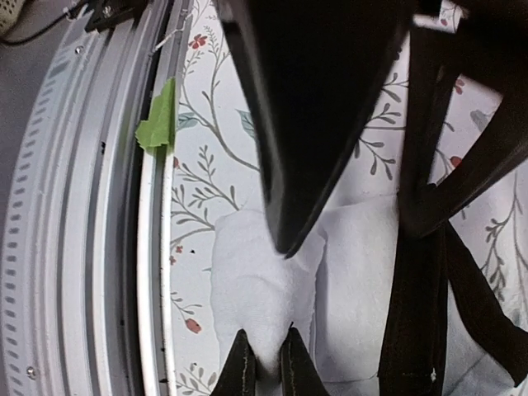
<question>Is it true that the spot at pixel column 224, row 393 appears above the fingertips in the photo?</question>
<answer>No</answer>
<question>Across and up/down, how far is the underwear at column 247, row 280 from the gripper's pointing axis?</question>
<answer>Left by 0.7 cm; up by 2.4 cm</answer>
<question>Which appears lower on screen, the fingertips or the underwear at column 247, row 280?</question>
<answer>The fingertips</answer>
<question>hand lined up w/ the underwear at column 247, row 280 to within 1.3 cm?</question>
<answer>No</answer>
